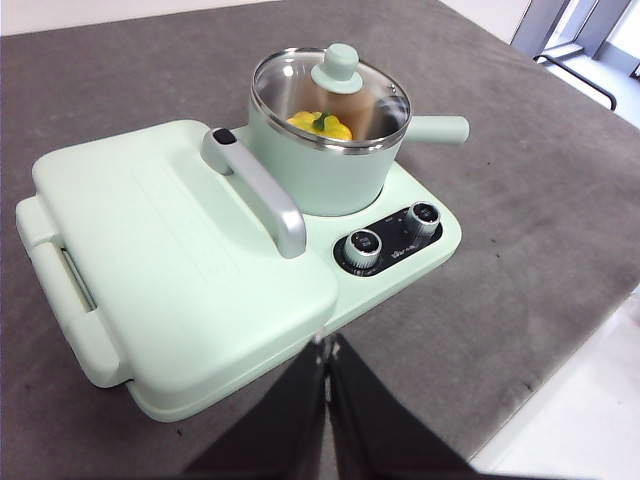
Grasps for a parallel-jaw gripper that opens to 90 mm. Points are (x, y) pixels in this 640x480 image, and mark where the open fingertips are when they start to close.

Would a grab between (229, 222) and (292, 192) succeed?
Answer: Yes

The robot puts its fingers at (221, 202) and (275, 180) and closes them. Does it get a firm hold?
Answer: Yes

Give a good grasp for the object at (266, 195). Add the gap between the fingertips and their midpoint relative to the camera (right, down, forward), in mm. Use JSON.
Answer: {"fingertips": [[213, 194], [301, 205]], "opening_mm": 76, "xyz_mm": [-60, -35, 393]}

